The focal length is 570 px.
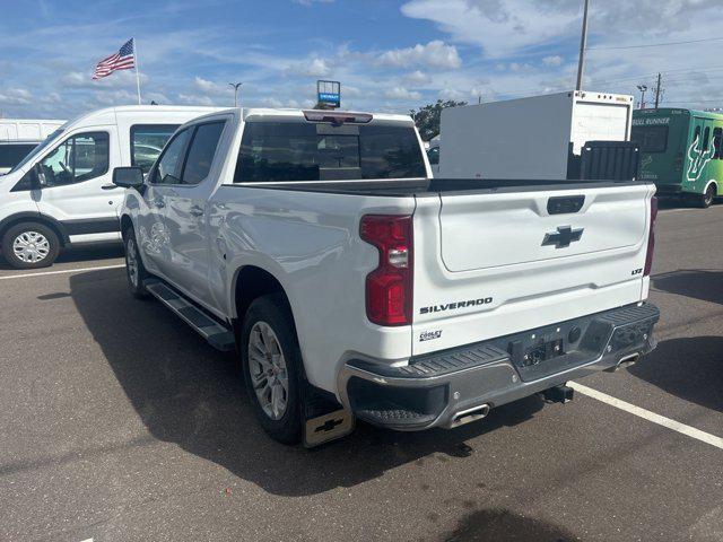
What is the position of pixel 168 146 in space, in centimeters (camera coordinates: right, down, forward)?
(-183, -119, 545)

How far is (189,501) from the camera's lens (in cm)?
300

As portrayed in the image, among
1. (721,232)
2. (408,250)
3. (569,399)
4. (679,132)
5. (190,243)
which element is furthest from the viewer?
(679,132)

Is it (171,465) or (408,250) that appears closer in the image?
(408,250)

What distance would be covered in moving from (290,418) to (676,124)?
689 inches

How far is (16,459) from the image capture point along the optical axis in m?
3.42

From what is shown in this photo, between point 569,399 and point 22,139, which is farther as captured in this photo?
point 22,139

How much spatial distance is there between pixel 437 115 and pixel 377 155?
47.4 meters

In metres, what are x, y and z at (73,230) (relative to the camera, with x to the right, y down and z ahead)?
(-4.62, -0.64, 9.21)

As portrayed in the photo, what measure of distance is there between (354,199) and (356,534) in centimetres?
160

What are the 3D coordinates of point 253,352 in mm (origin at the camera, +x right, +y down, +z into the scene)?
(-696, 528, 3699)

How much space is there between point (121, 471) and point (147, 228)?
315 cm

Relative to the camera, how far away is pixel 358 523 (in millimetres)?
2826

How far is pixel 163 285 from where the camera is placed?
5887 mm

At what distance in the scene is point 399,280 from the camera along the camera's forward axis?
252 cm

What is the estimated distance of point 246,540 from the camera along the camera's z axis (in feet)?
8.89

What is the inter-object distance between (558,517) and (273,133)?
313 cm

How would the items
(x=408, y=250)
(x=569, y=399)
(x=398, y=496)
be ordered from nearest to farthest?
(x=408, y=250)
(x=398, y=496)
(x=569, y=399)

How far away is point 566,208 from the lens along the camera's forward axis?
2988mm

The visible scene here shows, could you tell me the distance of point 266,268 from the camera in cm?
332

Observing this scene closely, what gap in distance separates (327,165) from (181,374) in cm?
206

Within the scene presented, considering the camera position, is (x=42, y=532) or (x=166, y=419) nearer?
(x=42, y=532)

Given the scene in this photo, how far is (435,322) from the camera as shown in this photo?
266 centimetres
